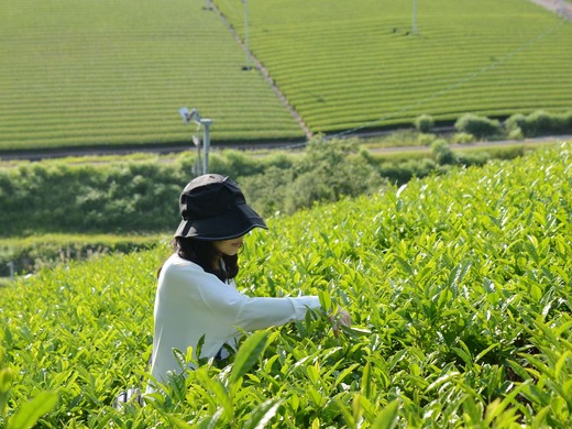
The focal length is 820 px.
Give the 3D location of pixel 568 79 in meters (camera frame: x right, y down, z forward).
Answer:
(16.31, -7.79, 47.28)

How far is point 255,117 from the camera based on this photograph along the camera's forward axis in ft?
141

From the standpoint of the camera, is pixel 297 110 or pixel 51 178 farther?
pixel 297 110

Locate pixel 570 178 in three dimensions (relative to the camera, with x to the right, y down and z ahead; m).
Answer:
(1.53, -0.19, 4.39)

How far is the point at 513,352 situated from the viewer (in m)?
2.52

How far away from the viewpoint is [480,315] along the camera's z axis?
2626 mm

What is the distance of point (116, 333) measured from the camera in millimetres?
3871

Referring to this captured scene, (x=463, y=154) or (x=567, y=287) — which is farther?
(x=463, y=154)

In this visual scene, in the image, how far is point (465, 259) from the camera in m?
3.23

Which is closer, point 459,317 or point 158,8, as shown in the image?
point 459,317

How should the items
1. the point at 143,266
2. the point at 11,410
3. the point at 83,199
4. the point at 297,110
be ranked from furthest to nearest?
the point at 297,110, the point at 83,199, the point at 143,266, the point at 11,410

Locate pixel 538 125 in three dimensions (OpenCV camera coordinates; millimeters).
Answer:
(12885, -4519, 41730)

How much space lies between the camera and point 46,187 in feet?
110

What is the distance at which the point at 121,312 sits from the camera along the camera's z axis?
4.32 m

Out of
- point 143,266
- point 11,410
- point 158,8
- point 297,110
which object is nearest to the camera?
point 11,410

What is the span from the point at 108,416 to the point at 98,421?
0.13 metres

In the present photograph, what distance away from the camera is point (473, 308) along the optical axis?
2.69 metres

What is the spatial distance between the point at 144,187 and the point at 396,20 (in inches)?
1143

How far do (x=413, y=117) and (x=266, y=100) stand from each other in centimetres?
815

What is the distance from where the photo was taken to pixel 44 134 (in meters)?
41.1

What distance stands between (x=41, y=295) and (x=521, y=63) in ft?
156

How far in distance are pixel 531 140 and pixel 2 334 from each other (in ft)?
126

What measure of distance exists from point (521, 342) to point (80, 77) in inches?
1885
